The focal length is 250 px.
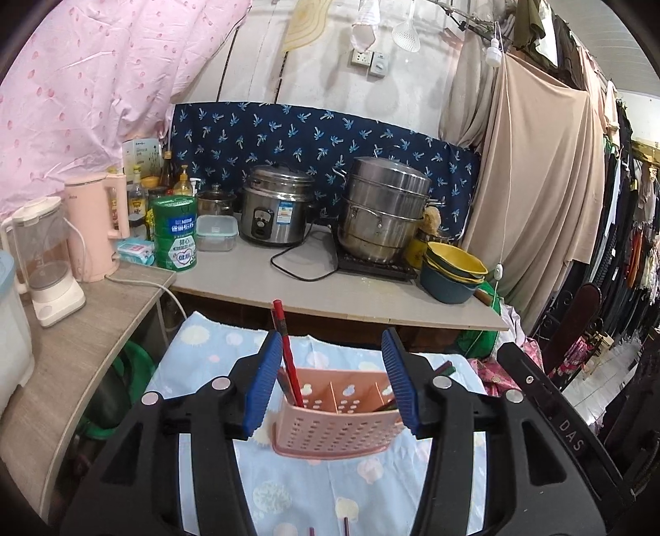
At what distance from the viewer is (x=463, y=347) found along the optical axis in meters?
0.900

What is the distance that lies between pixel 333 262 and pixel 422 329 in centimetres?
38.5

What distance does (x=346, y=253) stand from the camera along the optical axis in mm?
835

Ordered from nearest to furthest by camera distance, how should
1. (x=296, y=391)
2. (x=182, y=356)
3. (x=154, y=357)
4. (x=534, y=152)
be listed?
1. (x=296, y=391)
2. (x=182, y=356)
3. (x=154, y=357)
4. (x=534, y=152)

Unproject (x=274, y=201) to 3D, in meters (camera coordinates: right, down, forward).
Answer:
(-0.181, -0.212, 0.778)

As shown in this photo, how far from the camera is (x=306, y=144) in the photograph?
0.959m

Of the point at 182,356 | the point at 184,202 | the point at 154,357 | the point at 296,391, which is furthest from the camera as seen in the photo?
the point at 154,357

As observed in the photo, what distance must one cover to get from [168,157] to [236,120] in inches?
12.73

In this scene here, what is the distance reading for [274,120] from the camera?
2.960 feet

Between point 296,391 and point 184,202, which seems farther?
point 184,202

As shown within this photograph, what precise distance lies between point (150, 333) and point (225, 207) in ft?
1.846

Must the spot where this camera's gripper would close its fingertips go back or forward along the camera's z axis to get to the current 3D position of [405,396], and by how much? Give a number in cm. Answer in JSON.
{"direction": "back", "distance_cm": 4.9}

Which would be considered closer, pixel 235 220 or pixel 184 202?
pixel 184 202

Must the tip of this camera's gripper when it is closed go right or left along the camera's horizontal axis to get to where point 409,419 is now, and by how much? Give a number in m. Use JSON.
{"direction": "right", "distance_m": 0.027}

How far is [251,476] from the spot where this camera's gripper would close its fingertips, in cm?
28.8

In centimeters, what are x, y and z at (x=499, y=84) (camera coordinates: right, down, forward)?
(78.0, -84.4, 73.9)

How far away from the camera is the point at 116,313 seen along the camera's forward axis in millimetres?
365

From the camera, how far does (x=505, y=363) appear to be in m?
0.139

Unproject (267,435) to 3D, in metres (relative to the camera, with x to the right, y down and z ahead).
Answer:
(-0.094, 0.249, 0.307)

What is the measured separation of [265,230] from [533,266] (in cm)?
129.6

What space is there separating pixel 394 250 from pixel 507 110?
88.3 cm

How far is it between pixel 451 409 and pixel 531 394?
4.26 inches

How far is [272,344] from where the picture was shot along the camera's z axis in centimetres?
10.8

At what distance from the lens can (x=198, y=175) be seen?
100.5cm

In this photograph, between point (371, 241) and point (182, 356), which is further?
point (371, 241)

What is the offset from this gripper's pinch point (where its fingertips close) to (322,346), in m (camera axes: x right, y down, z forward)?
(-0.017, 0.133, 0.389)

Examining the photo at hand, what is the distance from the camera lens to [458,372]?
0.523 m
